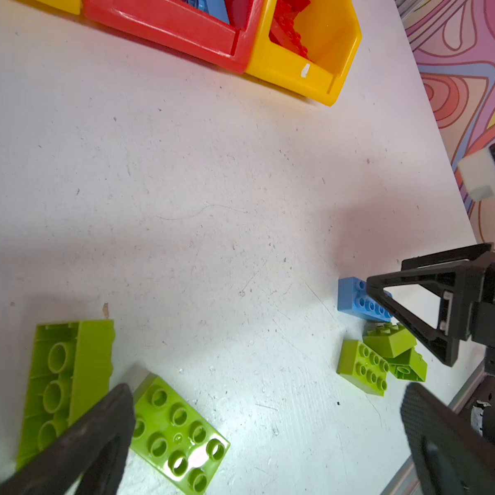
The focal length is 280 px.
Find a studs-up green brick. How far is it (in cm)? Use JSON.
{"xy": [176, 440], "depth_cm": 15.7}
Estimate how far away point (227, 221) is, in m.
0.233
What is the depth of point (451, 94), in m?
0.626
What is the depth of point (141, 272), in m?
0.184
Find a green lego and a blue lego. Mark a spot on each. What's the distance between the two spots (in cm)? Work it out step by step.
Green lego: at (363, 368), depth: about 25.6 cm
Blue lego: at (354, 303), depth: about 27.2 cm
Difference in the image plane: about 5.3 cm
Depth difference = 27.2 - 25.6 = 1.6 cm
Distance = sqrt(difference in the image plane^2 + depth difference^2) = sqrt(5.3^2 + 1.6^2) = 5.5 cm
